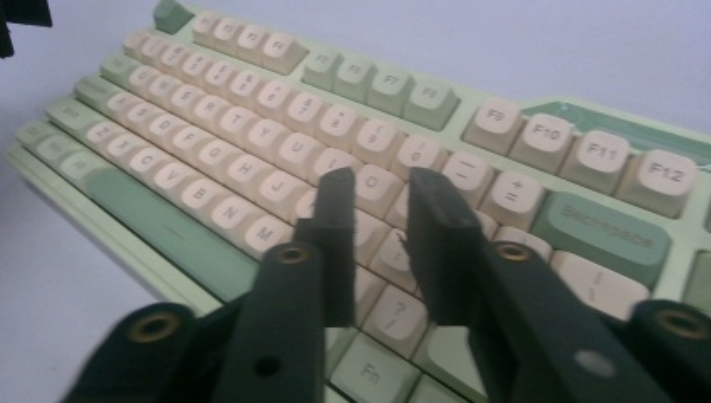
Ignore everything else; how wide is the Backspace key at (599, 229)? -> 1.7 cm
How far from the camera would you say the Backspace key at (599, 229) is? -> 11.3 cm
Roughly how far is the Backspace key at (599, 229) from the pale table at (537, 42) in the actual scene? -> 14.8 cm
